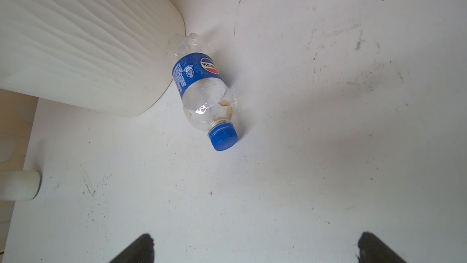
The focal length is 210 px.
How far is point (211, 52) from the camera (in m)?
0.320
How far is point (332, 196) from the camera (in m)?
0.199
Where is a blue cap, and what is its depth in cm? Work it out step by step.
Position in the image: (222, 135)
Edges: (211, 142), (235, 130)
Apparent span = sqrt((235 - 211)**2 + (142 - 130)**2) = 27 px
Actual span ~ 2.9 cm
Distance = focal length * actual span / apparent span = 210 * 2.9 / 27 = 22.6 cm
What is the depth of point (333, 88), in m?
0.224
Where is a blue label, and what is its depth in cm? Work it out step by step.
Position in the image: (195, 67)
Edges: (174, 80), (213, 62)
Apparent span = sqrt((213 - 174)**2 + (80 - 62)**2) = 43 px
Actual span ~ 5.3 cm
Distance = focal length * actual span / apparent span = 210 * 5.3 / 43 = 25.9 cm
